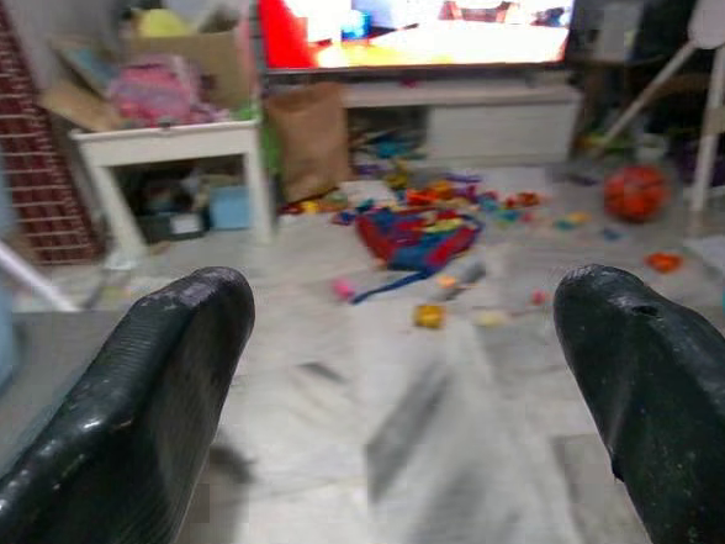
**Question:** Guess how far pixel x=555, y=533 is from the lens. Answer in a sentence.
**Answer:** In this image, the depth of pixel x=555, y=533 is roughly 86.3 cm.

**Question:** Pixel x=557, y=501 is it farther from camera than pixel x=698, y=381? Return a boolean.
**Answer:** True

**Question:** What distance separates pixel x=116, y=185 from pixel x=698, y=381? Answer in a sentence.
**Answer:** The 3D distance between pixel x=116, y=185 and pixel x=698, y=381 comes to 153.9 cm.

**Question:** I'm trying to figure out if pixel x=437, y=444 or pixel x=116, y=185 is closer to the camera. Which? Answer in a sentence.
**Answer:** Of pixel x=437, y=444 and pixel x=116, y=185, nearest the camera position is pixel x=437, y=444.

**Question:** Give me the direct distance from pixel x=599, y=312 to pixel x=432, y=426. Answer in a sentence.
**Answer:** Pixel x=599, y=312 and pixel x=432, y=426 are 100.0 cm apart.

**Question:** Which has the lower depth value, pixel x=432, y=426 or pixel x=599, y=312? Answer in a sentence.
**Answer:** Looking at pixel x=432, y=426 and pixel x=599, y=312, the camera sits closer to pixel x=599, y=312.

